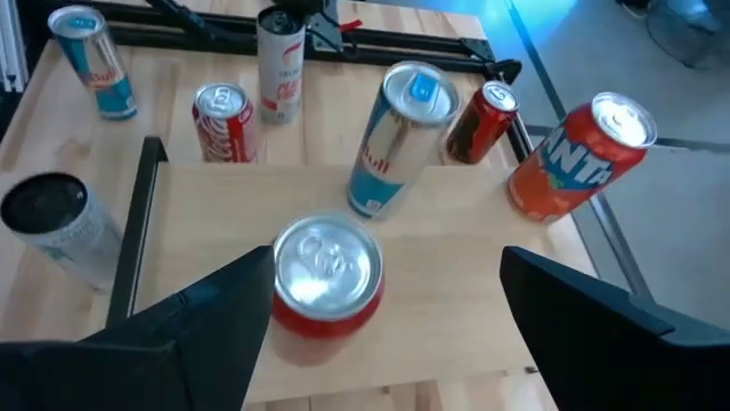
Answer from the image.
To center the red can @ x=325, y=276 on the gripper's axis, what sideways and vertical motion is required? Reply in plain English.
Aligning the claw with the red can @ x=325, y=276 in the gripper's frame takes 2.8 centimeters to the left and 4.1 centimeters down.
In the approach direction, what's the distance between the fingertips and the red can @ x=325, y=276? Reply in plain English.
Along the gripper's pointing direction, the red can @ x=325, y=276 lies ahead of the fingertips by 5.9 centimeters.
